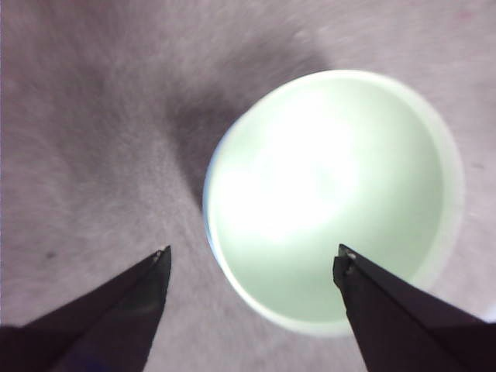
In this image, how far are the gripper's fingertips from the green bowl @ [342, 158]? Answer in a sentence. The separation between the fingertips and the green bowl measures 15.0 cm.
